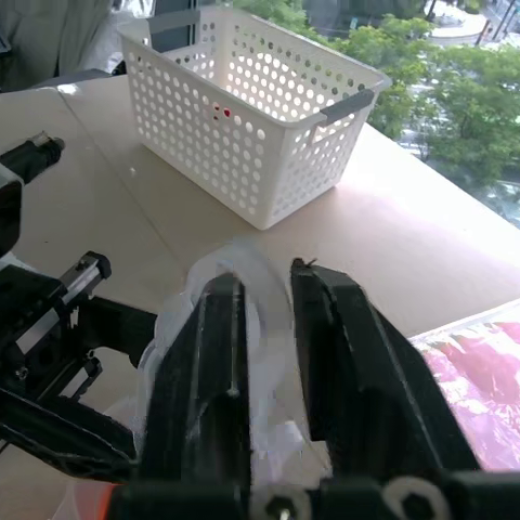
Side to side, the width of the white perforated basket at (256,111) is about 27.4 centimetres.
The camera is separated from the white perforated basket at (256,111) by 36.3 centimetres.
